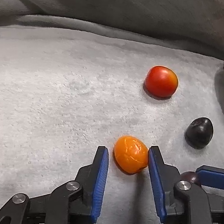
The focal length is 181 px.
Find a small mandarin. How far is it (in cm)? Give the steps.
Pixel: (131, 154)
Edges: (130, 174), (131, 135)
Size in the image = sqrt((131 - 130)**2 + (174 - 135)**2) = 39 px
Actual size ~ 2.8 cm
Distance from the camera = focal length * actual size / size in the image = 181 * 2.8 / 39 = 13.0 cm
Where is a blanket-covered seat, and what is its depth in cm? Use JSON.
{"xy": [14, 92], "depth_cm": 13.7}
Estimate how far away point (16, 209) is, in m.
0.057
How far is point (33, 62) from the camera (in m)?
0.162
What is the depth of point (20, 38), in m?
0.177
